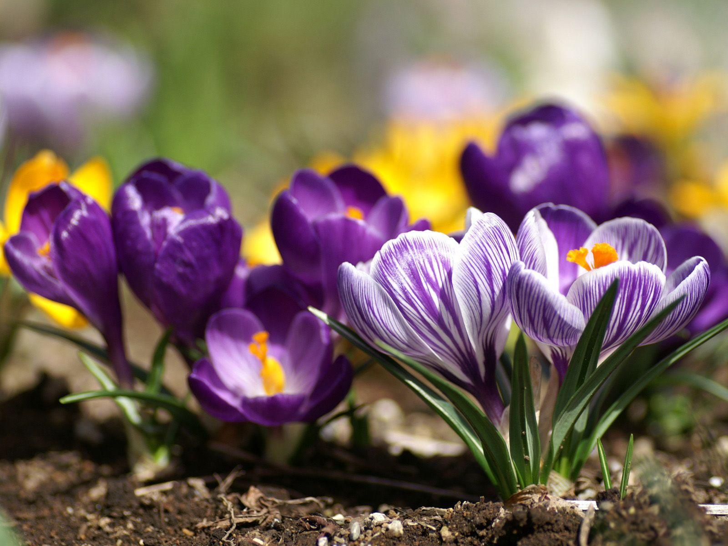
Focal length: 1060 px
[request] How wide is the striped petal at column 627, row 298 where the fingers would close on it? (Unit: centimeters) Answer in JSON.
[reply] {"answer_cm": 2}
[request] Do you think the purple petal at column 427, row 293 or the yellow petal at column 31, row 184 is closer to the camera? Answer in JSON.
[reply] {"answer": "purple petal"}
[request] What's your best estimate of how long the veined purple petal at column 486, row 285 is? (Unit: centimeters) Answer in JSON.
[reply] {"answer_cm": 3}
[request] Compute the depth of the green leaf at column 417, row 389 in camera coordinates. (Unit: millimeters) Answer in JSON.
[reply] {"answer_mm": 225}
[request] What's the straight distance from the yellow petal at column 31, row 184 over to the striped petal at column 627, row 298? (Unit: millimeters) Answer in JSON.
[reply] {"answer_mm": 159}
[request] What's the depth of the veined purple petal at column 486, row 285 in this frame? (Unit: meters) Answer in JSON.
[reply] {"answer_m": 0.22}
